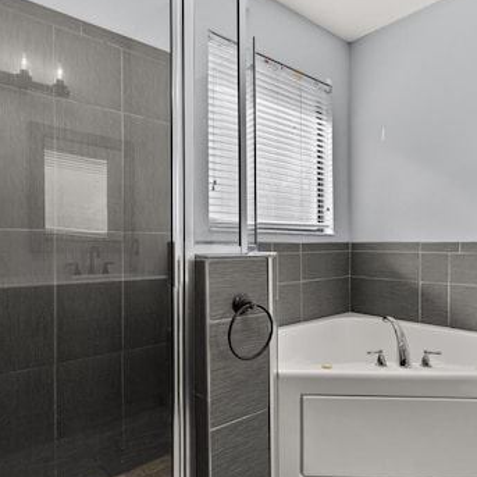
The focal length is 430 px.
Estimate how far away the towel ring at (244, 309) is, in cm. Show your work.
Opposite edges: (245, 295), (245, 361)
Physical size ≈ 20.1 cm
Apparent size = 361 - 295 = 66 px
Depth = focal length * physical size / apparent size = 430 * 20.1 / 66 = 131.0 cm
